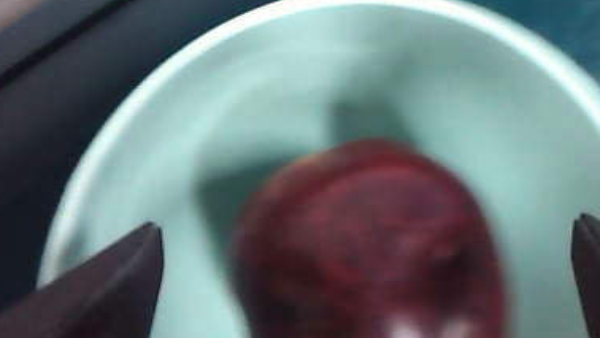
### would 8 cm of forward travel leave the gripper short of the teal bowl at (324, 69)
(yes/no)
No

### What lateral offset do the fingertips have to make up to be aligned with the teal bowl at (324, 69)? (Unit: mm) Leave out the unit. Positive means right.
-12

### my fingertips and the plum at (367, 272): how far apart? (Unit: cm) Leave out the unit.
2.3

